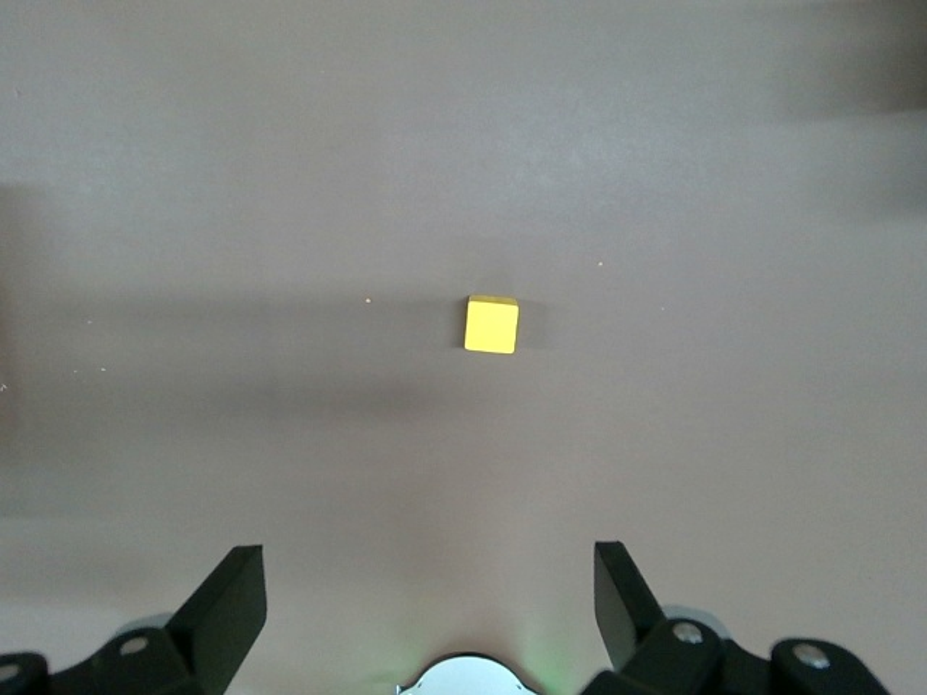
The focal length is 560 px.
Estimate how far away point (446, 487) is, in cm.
65.3
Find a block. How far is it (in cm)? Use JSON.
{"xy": [490, 314], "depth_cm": 55.2}
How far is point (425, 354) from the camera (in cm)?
61.4
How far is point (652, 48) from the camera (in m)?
0.53
